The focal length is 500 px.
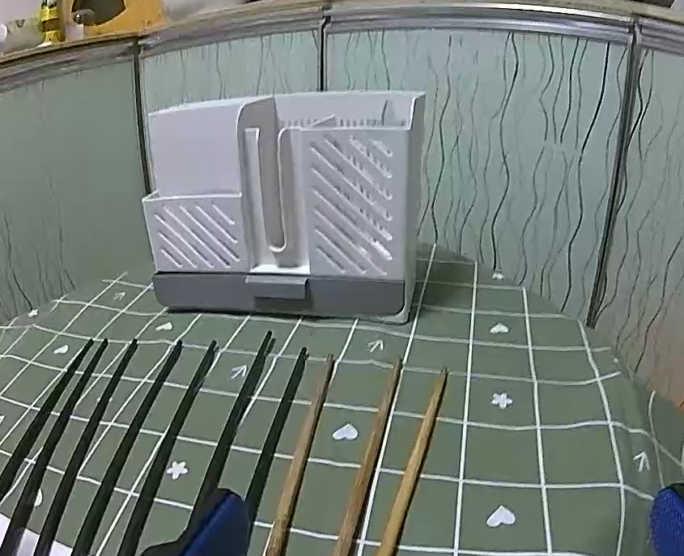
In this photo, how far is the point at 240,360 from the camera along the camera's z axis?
375 mm

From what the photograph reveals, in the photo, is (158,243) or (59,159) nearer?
(158,243)

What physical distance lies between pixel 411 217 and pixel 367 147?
6.7cm

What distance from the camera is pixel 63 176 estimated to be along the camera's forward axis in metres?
0.831

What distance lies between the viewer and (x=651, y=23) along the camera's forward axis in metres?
0.472

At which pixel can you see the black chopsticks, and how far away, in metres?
(122, 456), 0.286 metres

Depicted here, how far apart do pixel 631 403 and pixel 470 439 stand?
0.119 meters

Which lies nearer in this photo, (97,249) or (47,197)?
(47,197)

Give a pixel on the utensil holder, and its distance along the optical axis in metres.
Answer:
(290, 205), 0.398 metres

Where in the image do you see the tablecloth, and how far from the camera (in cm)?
[533, 489], 24.5 cm

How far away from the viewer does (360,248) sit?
0.393 metres

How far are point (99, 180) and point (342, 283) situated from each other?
0.740 m

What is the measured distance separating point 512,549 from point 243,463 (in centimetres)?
16.2

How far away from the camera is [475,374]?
34.5 cm

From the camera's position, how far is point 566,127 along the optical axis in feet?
1.943

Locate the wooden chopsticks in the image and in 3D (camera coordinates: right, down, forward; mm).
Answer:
[353, 511], at (3, 120, 238)

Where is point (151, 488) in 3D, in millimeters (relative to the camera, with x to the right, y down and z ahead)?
(-119, 117, 262)

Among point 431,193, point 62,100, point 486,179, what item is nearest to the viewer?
point 486,179

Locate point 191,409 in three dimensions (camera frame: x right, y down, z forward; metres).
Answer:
(-0.107, 0.086, 0.325)

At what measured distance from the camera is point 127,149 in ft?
3.149

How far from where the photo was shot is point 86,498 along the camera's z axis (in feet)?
0.844
